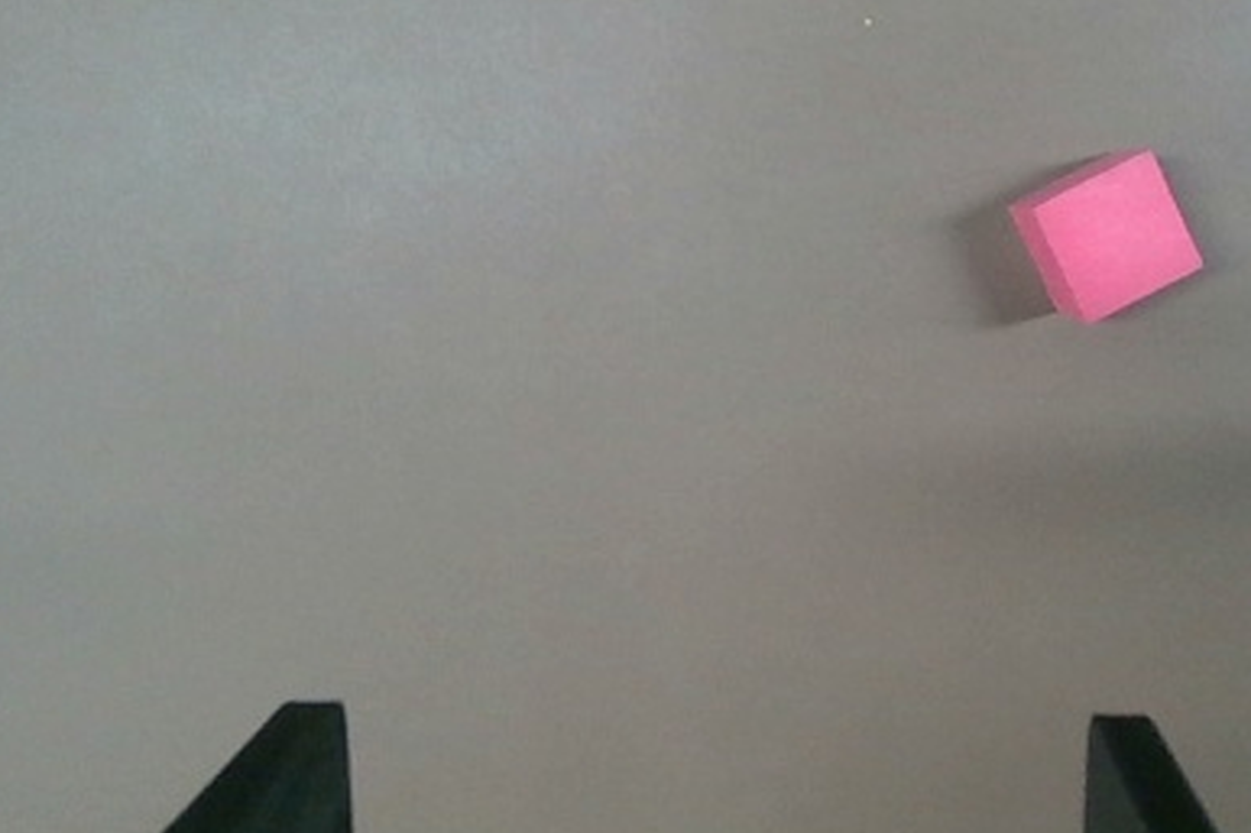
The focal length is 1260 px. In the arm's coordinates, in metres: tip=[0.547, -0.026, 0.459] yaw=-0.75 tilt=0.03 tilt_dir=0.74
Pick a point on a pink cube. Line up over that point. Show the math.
Pink cube: at (1106, 238)
Spot straight below the gripper: (777, 379)
Gap right in the picture ≈ 0.150 m
Gap up in the picture ≈ 0.068 m
Picture right, in the arm's axes = (cos(yaw), sin(yaw)) = (cos(-0.75), sin(-0.75)) = (0.732, -0.682)
Picture up, in the arm's axes = (-sin(yaw), cos(yaw)) = (0.682, 0.732)
Move = gap right · picture right + gap up · picture up = 0.150 · (0.732, -0.682) + 0.068 · (0.682, 0.732) = (0.156, -0.053) m
New position = tip + move = (0.547, -0.026) + (0.156, -0.053) = (0.703, -0.079) m
Length of the move = √(0.156² + (-0.053)²) = 0.165 m
Already lined up (within 0.02 m)? 0.165 ≥ 0.02, so no
